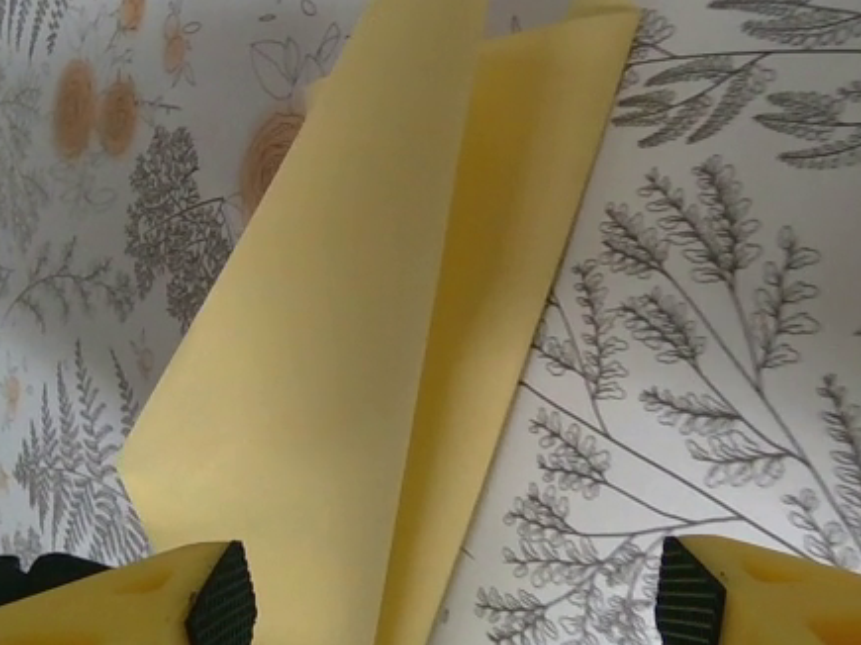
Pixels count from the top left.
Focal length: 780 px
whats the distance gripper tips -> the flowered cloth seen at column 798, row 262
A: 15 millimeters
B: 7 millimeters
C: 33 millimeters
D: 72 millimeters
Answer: D
